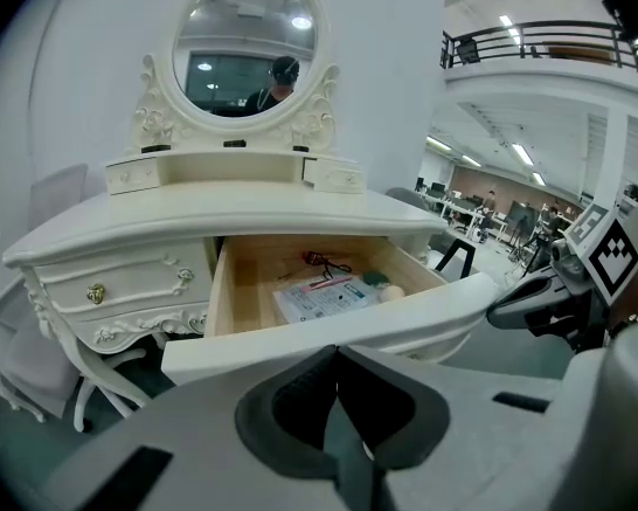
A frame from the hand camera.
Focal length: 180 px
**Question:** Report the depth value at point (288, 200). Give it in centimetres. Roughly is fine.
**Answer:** about 30 centimetres

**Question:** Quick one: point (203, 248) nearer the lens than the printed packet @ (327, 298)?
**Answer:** yes

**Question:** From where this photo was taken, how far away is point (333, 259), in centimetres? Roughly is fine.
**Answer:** about 39 centimetres

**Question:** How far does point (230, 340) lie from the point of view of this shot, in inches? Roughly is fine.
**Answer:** about 4 inches

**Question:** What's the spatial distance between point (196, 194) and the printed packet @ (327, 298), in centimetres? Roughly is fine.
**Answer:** about 31 centimetres

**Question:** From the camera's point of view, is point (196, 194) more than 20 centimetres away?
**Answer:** yes

